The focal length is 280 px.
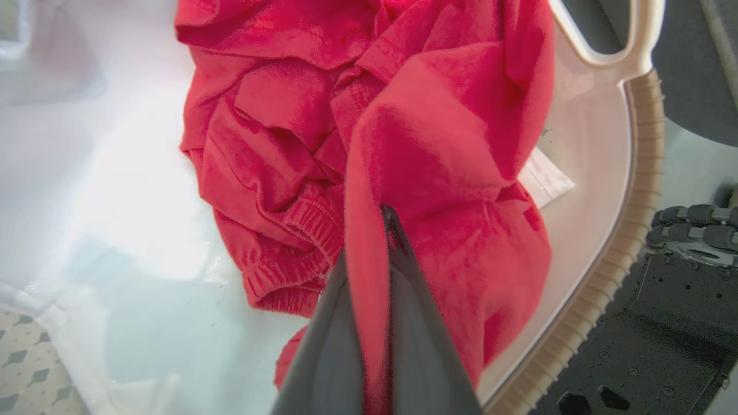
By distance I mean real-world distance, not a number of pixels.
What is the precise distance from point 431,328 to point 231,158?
114mm

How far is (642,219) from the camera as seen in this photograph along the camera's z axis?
0.384ft

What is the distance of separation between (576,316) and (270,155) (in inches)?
5.87

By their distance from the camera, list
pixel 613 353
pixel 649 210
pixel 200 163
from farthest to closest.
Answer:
pixel 613 353 > pixel 200 163 > pixel 649 210

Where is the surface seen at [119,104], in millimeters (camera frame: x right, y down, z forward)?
(-117, -44, 126)

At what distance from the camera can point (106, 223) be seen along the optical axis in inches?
5.41

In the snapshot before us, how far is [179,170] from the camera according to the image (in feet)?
0.498

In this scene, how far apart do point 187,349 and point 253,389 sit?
0.042 metres

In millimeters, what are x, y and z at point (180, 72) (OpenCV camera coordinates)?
(-96, -63, 139)

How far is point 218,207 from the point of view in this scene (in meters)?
0.139

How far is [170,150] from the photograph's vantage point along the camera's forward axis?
0.487 feet

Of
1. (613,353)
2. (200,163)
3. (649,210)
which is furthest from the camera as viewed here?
(613,353)

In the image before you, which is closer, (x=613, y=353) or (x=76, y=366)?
(x=76, y=366)

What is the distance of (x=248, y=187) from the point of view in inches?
5.19

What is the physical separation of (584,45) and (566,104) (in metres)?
0.028

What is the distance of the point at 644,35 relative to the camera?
0.345ft

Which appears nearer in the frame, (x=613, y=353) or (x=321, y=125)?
(x=321, y=125)

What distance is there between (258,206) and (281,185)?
0.014m

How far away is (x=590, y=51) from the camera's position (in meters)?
0.121

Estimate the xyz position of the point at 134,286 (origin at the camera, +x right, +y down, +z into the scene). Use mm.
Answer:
(-126, 48, 145)

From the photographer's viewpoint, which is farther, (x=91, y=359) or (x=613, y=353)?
(x=613, y=353)

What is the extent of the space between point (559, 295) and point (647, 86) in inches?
3.80

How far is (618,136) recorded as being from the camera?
0.126 meters
